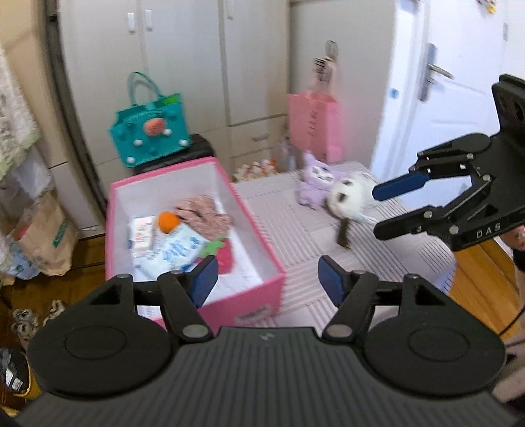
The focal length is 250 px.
If you measured both the purple plush and the orange soft toy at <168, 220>, which would turn out narrower?
The orange soft toy.
Seen from the wrist camera, is moving the orange soft toy toward the purple plush a move to the right or to the left?
Right.
Is the teal felt bag at <148, 132> down or up from the orange soft toy as it appears in the image?
Up.
